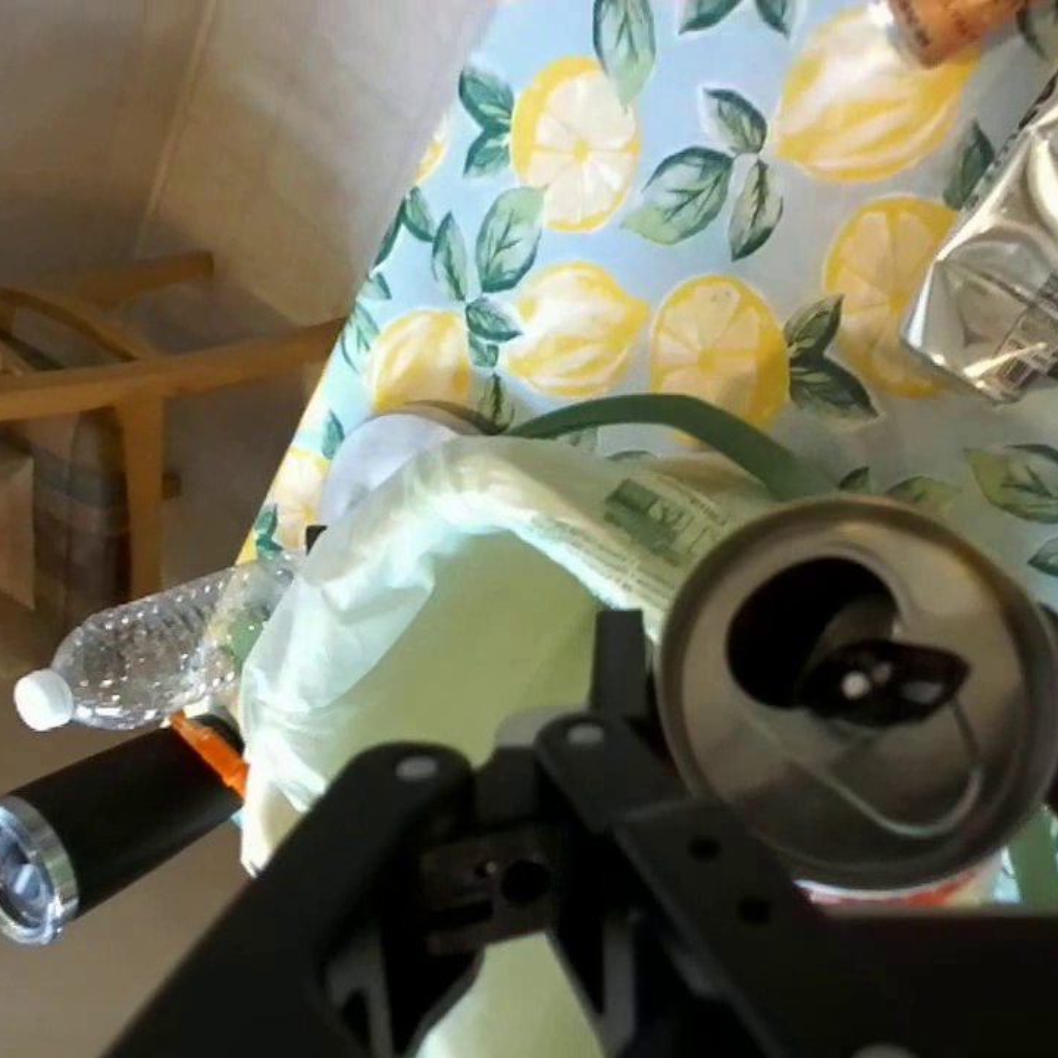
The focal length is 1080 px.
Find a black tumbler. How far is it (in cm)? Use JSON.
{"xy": [75, 835], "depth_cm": 63.2}
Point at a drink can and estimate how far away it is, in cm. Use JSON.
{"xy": [845, 604], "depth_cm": 14.7}
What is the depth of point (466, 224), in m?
0.552
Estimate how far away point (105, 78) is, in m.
1.488
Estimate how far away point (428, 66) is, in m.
1.391
